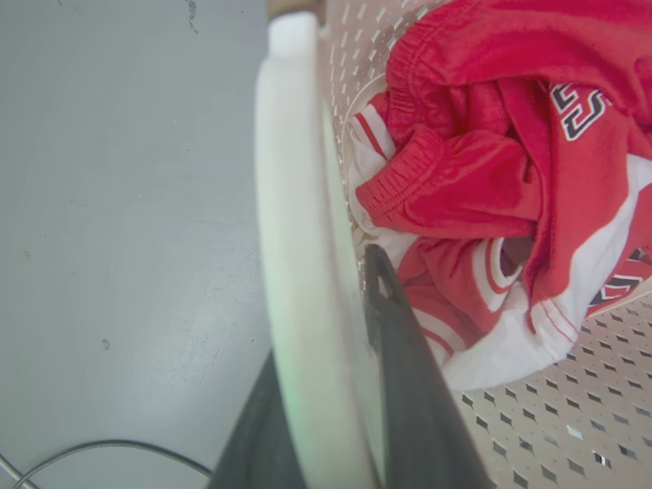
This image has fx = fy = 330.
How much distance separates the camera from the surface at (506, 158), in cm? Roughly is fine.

~14 cm

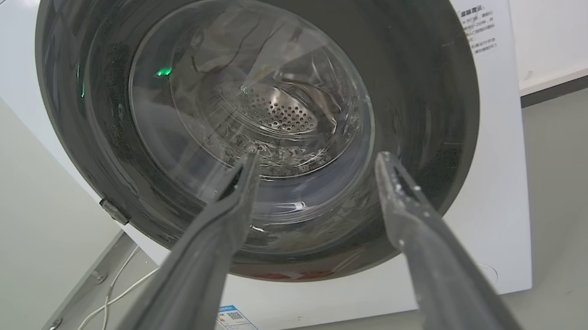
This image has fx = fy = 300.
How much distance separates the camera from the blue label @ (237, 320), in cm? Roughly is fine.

~65 cm

